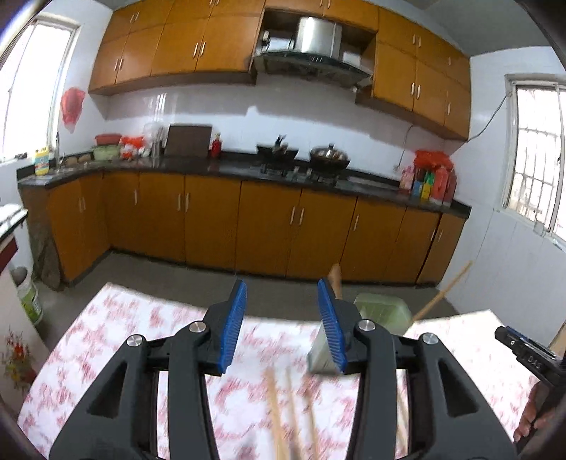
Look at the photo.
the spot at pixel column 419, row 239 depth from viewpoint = 150 cm
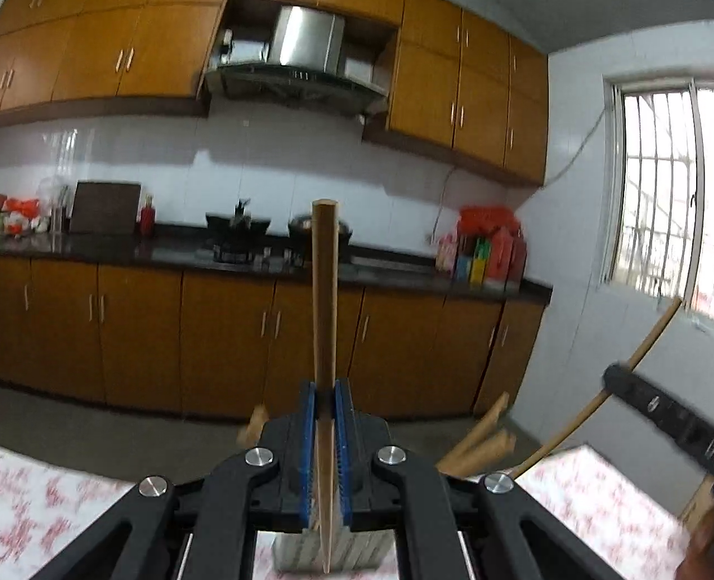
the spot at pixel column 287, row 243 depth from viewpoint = 172 cm
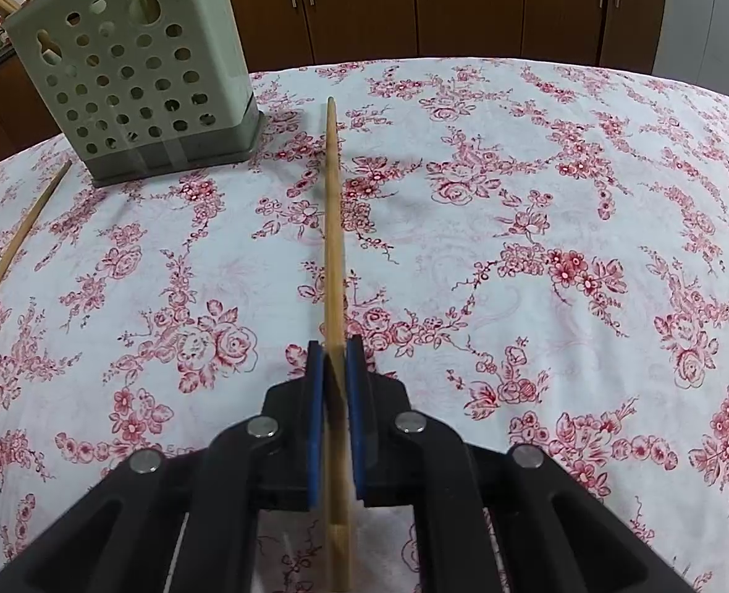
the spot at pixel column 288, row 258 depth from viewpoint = 16 cm
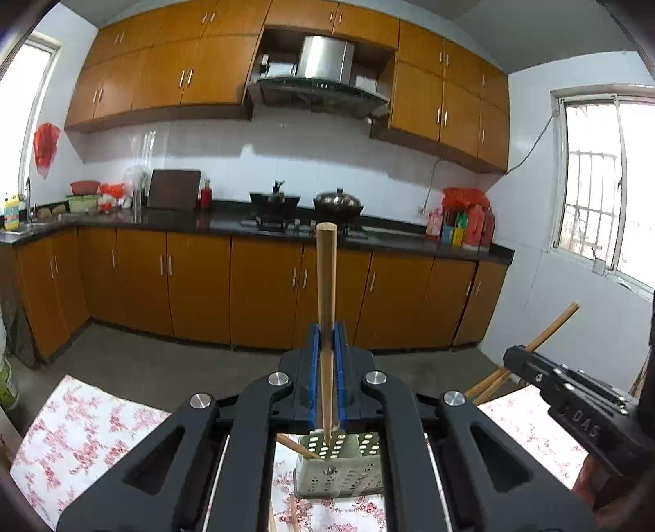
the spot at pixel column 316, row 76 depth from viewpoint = 125 cm
